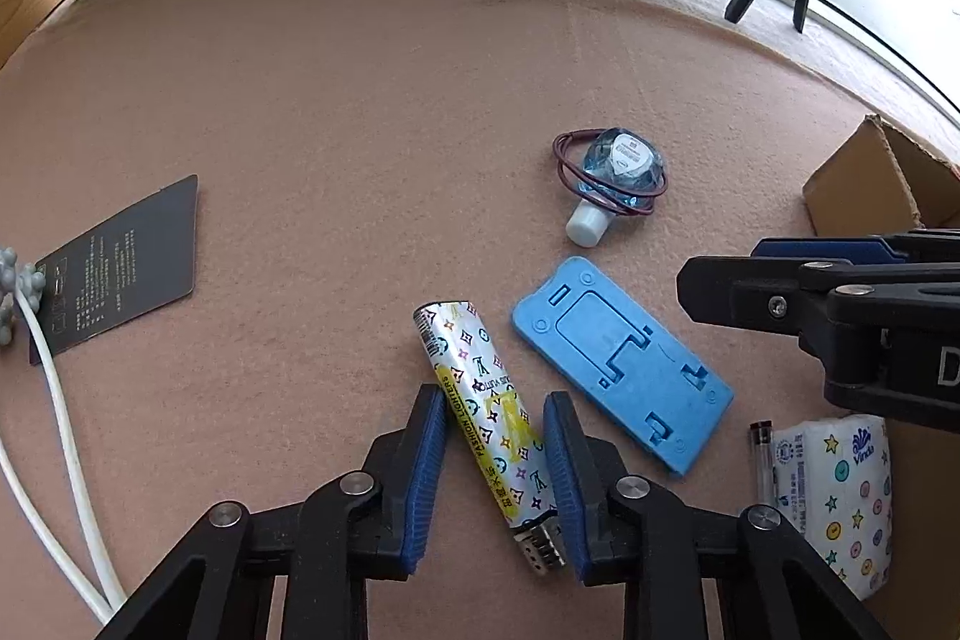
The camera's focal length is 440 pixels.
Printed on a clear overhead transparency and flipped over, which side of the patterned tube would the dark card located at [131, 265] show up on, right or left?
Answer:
Right.
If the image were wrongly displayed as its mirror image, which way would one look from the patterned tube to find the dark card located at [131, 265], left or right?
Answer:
Right.
